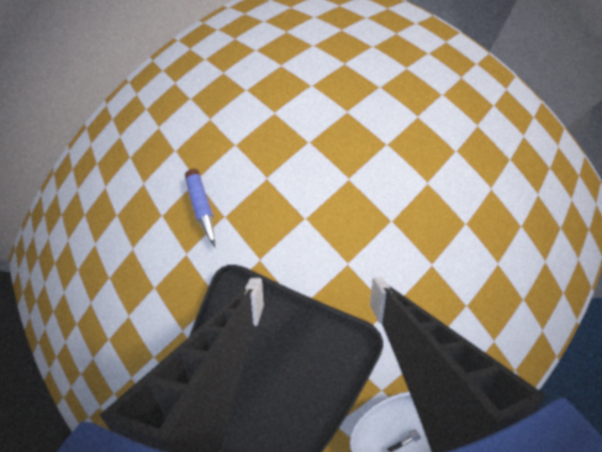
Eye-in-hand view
3D dist the marker @ (x=200, y=203) to the tray @ (x=291, y=371) - 18.1 cm
depth reading for pixel (x=506, y=98) - 23.6 cm
lens-to-tray @ (x=291, y=371) distance - 20.4 cm
closer to camera (pixel (x=49, y=122) vs the bowl @ (x=389, y=432)) - the bowl @ (x=389, y=432)
3D dist the bowl @ (x=389, y=432) to pixel (x=304, y=227) - 22.4 cm
